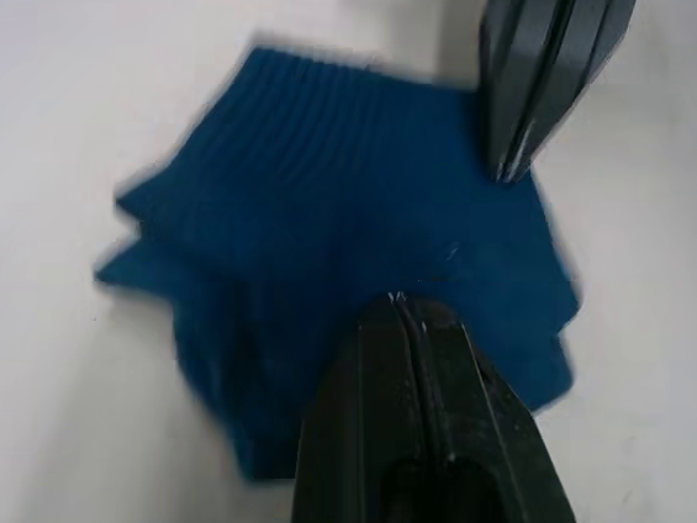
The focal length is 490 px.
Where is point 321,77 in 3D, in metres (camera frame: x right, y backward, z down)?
(-0.007, -0.132, -0.050)

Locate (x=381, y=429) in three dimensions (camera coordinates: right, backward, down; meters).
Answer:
(0.004, -0.059, 0.020)

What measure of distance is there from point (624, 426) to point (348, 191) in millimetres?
81

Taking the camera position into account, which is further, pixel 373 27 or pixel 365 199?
pixel 373 27

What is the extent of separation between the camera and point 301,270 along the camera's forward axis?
9.9 centimetres

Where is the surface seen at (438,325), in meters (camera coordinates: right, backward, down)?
(0.014, -0.074, 0.010)

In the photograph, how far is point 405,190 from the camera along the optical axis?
11.4 centimetres

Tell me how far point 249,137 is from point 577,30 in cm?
8.1

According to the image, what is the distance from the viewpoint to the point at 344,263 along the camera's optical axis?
0.101 metres

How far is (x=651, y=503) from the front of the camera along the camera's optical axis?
0.100m

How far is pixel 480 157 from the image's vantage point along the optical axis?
0.395 feet

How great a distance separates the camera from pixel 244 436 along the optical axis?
0.089m

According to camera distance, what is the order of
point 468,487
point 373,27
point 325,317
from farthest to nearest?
point 373,27 > point 325,317 > point 468,487

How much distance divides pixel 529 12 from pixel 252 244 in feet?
0.266

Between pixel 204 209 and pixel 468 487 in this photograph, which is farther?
pixel 204 209

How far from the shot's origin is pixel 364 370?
6.5 centimetres

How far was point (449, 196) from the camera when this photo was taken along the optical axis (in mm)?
114

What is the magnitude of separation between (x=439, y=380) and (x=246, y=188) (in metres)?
0.067

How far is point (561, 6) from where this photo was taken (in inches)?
4.28

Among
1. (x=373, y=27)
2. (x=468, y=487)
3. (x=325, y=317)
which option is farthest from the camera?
(x=373, y=27)

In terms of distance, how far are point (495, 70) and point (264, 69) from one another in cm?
6.3

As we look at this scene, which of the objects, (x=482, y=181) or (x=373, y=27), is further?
(x=373, y=27)

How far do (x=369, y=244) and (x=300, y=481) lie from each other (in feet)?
0.181
